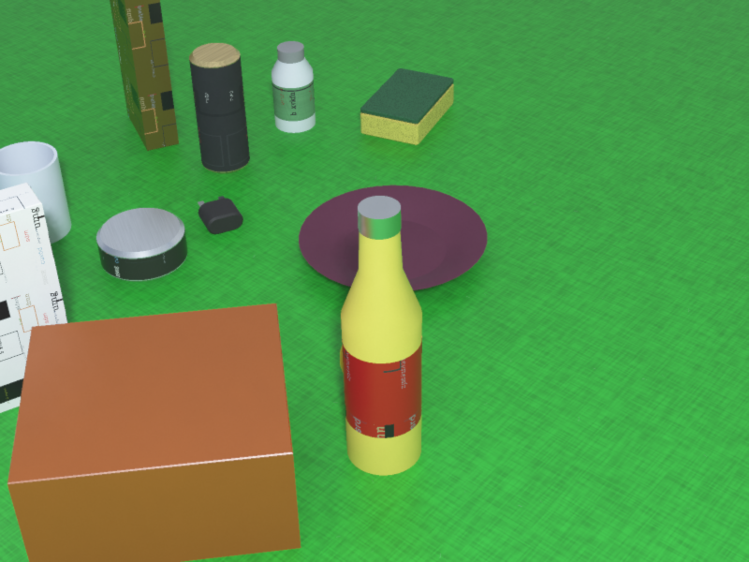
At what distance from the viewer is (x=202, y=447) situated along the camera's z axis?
2.765 feet

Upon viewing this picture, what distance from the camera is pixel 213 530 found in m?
0.871

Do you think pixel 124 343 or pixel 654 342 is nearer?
pixel 124 343

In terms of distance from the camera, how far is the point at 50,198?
119.7 centimetres

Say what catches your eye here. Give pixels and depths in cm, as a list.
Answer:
- charger (220,215): 121.9 cm
- sponge (406,106): 137.0 cm

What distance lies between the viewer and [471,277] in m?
1.162

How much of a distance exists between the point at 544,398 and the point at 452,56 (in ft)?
2.132

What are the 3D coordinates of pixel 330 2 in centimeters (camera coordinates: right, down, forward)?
(-6.2, -38.8, 168.8)

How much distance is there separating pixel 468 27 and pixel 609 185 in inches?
16.51

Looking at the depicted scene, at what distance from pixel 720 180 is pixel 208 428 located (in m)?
0.687

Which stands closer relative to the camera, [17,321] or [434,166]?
[17,321]

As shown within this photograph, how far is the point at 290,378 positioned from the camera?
1048mm

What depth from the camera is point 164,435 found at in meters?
0.853

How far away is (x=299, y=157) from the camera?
4.425ft

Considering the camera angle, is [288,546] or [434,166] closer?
[288,546]

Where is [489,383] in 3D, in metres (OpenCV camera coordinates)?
(0.098, 0.088, 1.038)

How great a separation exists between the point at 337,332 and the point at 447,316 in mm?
103

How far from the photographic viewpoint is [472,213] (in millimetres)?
1215
